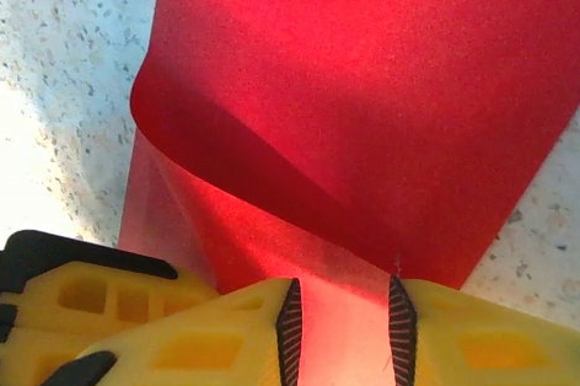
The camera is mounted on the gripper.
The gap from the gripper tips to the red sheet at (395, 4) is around six centimetres.
